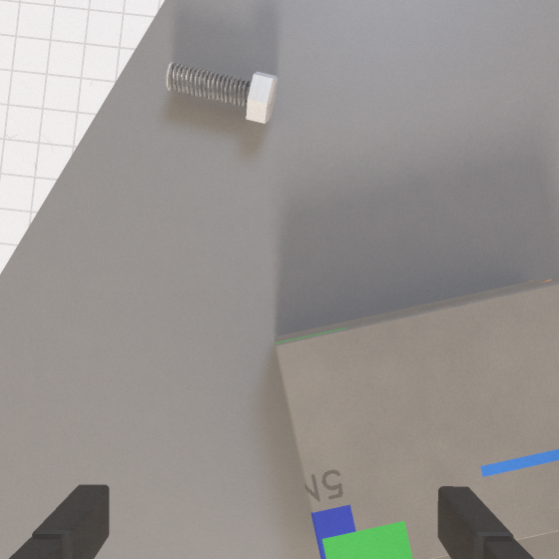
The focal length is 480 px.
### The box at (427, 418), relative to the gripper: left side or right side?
Right

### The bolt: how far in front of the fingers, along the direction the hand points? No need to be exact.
10 cm

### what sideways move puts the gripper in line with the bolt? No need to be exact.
Left by 2 cm

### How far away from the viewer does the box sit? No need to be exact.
19 cm

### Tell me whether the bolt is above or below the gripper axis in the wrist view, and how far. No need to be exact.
Up by 13 cm

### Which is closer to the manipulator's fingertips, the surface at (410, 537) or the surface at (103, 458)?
The surface at (410, 537)

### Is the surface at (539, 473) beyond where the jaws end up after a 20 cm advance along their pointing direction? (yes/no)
No

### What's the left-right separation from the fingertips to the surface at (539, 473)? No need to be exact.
Right by 10 cm

